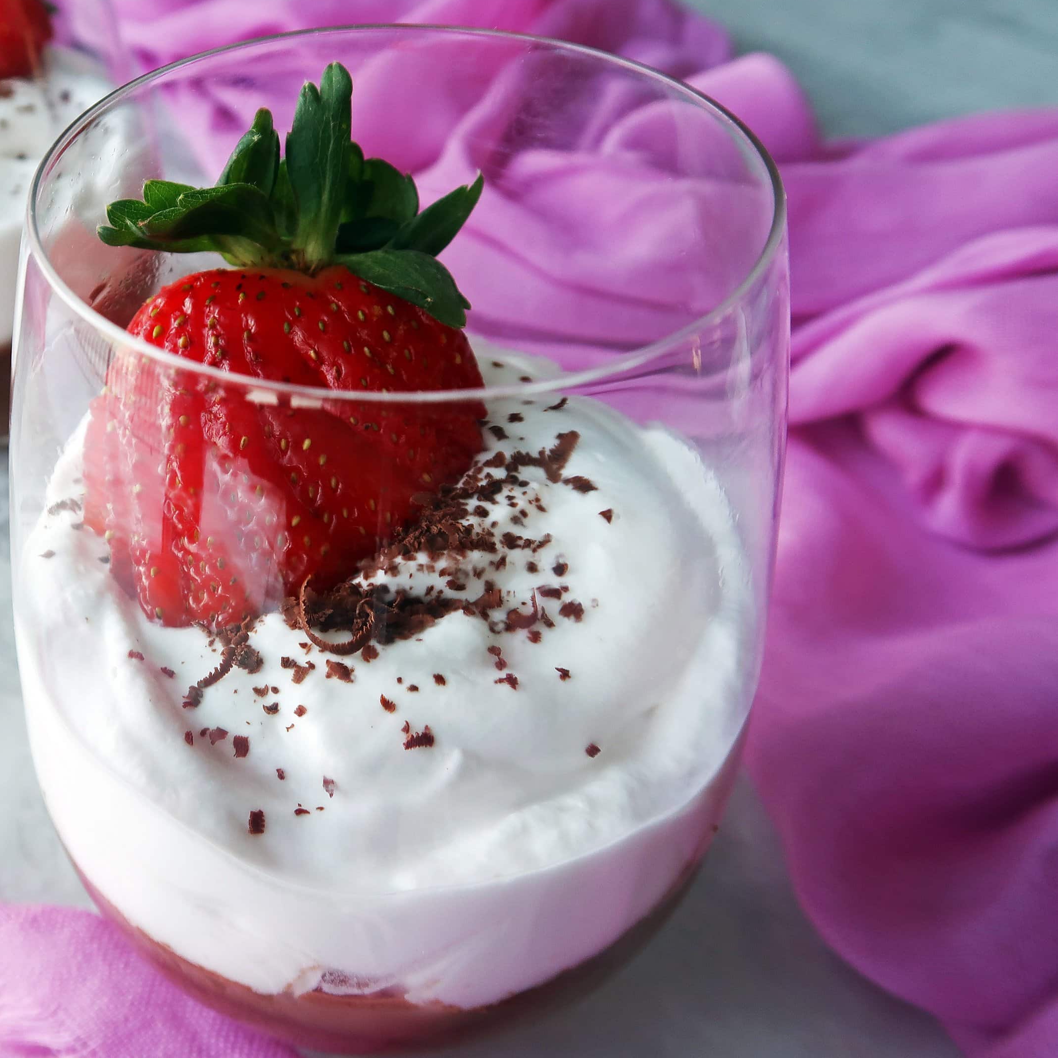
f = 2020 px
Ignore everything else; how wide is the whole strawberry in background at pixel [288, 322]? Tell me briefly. About 3.4cm across.
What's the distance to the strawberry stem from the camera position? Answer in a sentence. The strawberry stem sits about 19.8cm away.
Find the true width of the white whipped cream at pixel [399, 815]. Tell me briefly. 6.4cm wide.
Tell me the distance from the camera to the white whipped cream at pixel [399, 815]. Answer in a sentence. That's 17.5cm.
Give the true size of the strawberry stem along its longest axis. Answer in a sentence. It comes to about 3.5cm.
